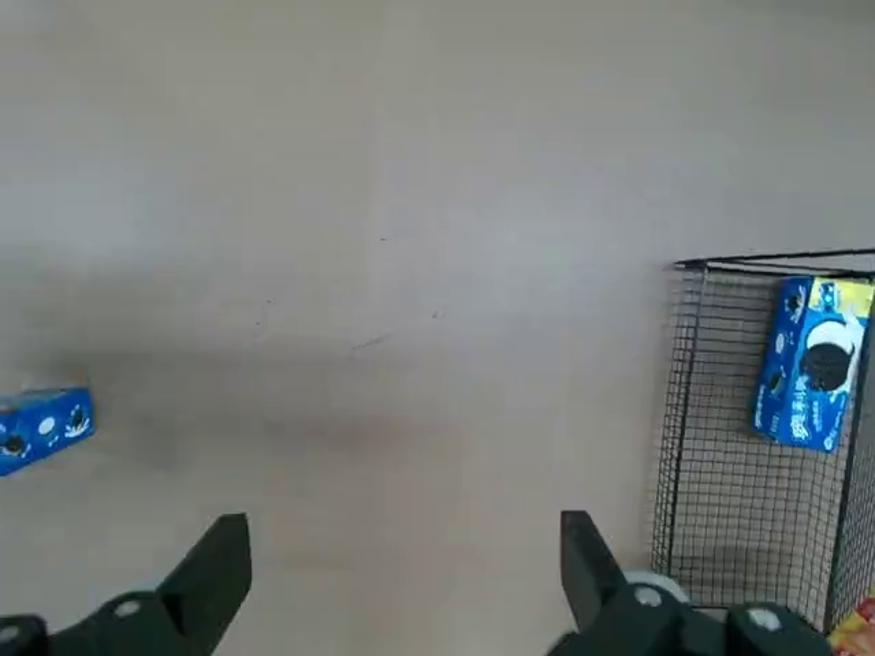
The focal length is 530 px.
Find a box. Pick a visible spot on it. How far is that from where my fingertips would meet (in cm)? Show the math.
Where the fingertips would meet: pixel (410, 515), depth ≈ 15.6 cm
Box: pixel (822, 313), depth ≈ 53.2 cm
Ahead = object depth − fingertip depth = 53.2 − 15.6 = 37.6 cm
Right of the fingertips ≈ 39.6 cm
Down from the fingertips ≈ -7.2 cm
Straight-line distance = √(ahead² + right² + down²) = √(37.6² + 39.6² + (-7.2)²) = 55.1 cm
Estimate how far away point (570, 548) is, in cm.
12.8
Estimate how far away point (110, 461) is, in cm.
60.1
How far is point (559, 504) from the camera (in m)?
0.608
